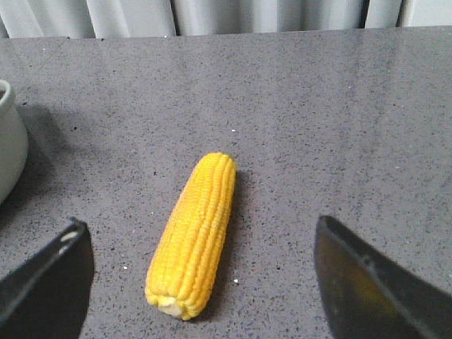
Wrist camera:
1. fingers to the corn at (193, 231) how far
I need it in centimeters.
19.2
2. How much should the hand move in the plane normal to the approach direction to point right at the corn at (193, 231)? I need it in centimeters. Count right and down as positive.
[-0.4, 10.4]
